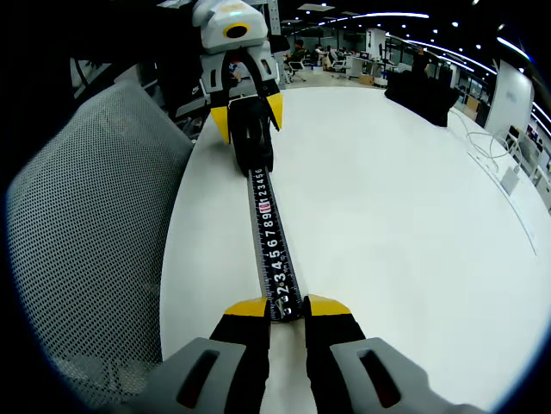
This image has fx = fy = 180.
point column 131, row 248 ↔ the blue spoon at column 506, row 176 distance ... Not visible
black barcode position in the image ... Not in frame
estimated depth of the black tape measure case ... 18.4 cm
